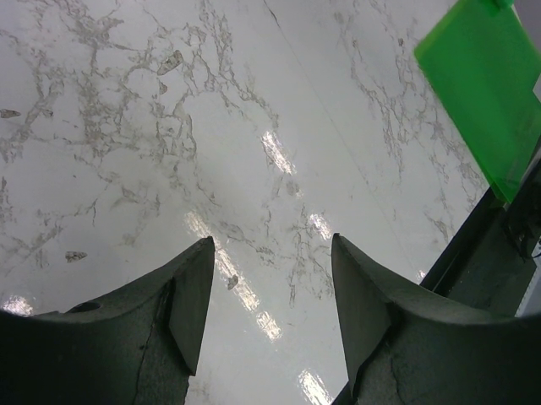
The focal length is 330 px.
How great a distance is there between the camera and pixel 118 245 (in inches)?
8.24

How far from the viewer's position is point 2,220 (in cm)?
18.1

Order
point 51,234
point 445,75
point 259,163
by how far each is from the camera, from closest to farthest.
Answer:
point 51,234
point 259,163
point 445,75

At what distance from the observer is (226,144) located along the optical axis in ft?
0.841

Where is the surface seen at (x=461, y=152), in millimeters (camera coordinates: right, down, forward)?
(242, -67, 426)

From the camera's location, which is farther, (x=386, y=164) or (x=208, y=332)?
(x=386, y=164)

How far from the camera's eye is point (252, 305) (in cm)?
25.1

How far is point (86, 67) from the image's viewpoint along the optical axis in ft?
0.697

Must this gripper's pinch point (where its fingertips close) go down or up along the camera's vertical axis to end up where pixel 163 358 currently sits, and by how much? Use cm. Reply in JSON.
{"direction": "down", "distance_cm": 2.0}

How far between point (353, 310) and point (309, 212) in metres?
0.185

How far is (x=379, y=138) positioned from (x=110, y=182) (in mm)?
260

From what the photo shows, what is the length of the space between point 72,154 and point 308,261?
0.190m

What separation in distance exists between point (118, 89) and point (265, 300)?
0.185m

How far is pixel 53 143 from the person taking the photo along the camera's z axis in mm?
198

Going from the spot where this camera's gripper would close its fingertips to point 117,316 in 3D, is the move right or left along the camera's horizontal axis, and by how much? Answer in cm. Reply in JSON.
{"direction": "left", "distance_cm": 2.9}

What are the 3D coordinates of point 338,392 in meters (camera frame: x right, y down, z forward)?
(0.054, 0.162, 0.282)

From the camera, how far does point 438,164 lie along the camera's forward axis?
39.5 cm

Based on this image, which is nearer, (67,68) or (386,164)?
(67,68)

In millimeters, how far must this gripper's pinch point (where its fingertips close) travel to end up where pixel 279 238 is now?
121

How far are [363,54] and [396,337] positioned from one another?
34.6 cm

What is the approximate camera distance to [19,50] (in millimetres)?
195

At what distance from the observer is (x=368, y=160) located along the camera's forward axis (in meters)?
0.334

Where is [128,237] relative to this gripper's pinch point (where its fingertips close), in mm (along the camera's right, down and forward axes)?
(-93, 3, 64)

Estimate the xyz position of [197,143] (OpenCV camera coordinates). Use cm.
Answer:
(-5.8, -4.4, 24.5)

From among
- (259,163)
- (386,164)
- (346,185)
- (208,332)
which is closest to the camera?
(208,332)

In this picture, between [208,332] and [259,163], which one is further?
[259,163]

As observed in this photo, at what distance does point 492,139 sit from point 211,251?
473 millimetres
